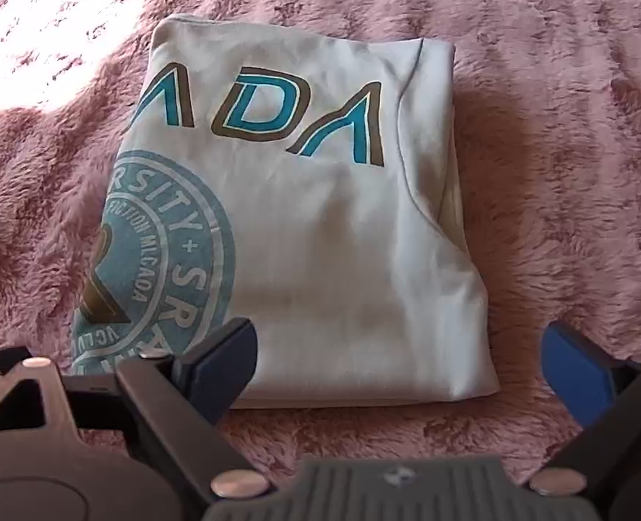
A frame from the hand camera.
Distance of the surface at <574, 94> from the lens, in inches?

The camera is 17 inches from the surface at <574, 94>.

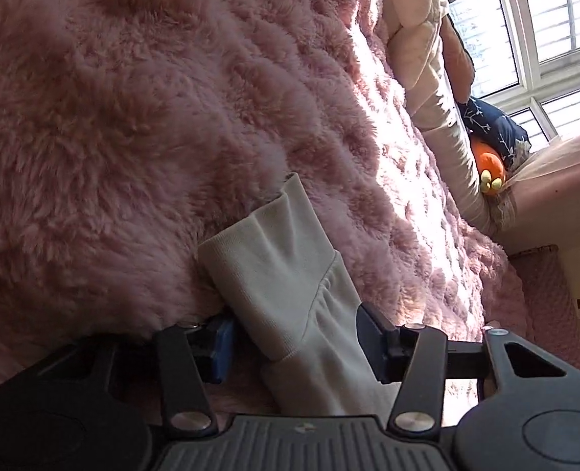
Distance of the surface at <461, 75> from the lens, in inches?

The camera is 50 inches from the surface at <461, 75>.

